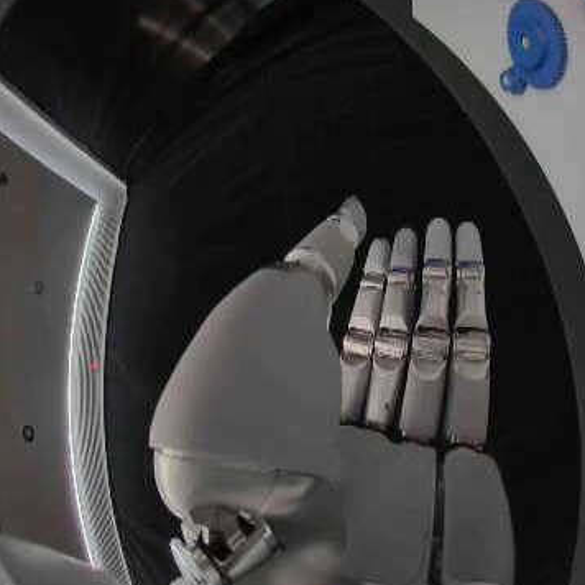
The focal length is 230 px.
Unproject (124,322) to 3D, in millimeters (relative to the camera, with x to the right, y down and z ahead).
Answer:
(-1081, 150, 1214)

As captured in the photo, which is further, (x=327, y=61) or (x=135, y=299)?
(x=135, y=299)

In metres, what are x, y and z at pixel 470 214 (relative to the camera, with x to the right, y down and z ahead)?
(0.529, -0.193, 0.519)

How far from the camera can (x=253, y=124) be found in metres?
0.975

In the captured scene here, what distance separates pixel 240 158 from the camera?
96.5 cm

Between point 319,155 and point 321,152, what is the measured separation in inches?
0.53

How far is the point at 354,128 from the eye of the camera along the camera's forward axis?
2.433 ft

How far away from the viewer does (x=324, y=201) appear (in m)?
0.741

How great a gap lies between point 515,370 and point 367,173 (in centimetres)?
64.7

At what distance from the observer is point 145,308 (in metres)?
1.117

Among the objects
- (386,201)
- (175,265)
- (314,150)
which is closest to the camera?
(386,201)

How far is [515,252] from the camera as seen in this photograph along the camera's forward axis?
16.31 inches

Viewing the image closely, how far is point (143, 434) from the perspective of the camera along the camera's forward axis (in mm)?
976

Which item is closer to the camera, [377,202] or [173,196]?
[377,202]

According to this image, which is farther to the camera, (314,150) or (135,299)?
(135,299)

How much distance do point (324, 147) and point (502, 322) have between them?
755mm

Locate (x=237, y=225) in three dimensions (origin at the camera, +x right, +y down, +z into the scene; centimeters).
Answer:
(-22.8, -21.8, 89.5)

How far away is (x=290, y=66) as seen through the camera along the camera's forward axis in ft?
3.149

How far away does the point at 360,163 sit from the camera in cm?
70.7

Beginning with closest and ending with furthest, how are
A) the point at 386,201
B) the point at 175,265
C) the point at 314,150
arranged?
the point at 386,201 < the point at 314,150 < the point at 175,265

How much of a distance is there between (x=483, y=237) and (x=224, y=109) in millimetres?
1351

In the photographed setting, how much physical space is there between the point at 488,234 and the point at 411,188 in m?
0.269

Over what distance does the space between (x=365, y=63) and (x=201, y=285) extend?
1084 mm
